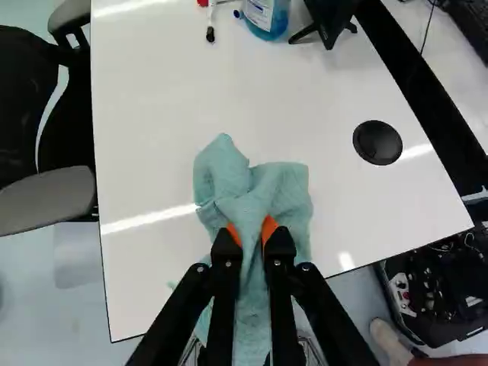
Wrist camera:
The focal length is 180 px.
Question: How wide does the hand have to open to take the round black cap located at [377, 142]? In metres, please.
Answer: 0.09 metres

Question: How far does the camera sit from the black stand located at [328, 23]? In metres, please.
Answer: 0.31 metres

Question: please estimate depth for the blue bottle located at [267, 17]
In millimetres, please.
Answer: 343 millimetres

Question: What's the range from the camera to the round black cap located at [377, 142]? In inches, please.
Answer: 13 inches

